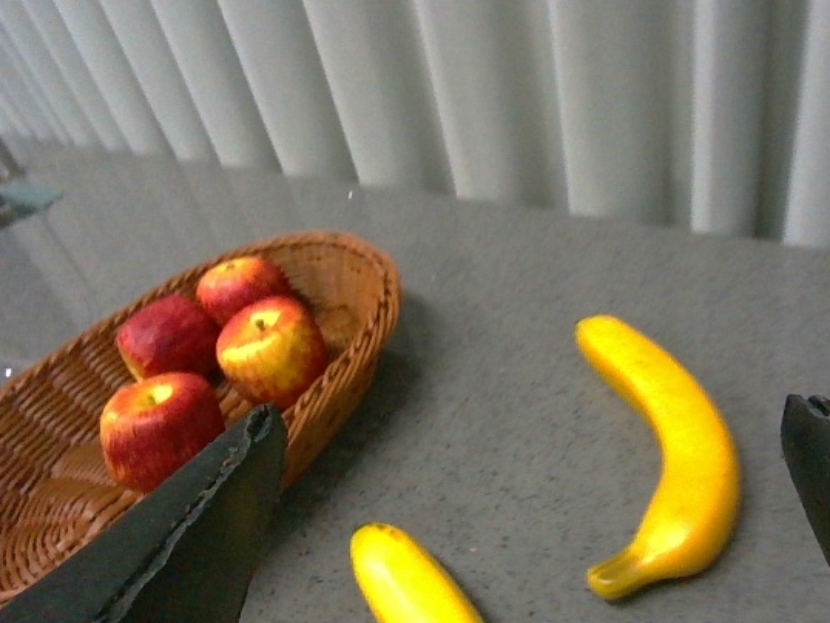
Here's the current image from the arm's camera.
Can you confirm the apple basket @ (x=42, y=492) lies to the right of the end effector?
No
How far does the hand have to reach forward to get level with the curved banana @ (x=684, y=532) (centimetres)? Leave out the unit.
10.8
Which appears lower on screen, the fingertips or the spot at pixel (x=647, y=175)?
The fingertips
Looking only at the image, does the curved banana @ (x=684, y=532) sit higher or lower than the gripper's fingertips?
Lower
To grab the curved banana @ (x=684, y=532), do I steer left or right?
right
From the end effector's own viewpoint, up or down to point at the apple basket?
down
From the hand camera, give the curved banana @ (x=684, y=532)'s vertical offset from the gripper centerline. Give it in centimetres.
down by 17.1
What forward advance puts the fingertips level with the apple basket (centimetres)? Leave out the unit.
20.5
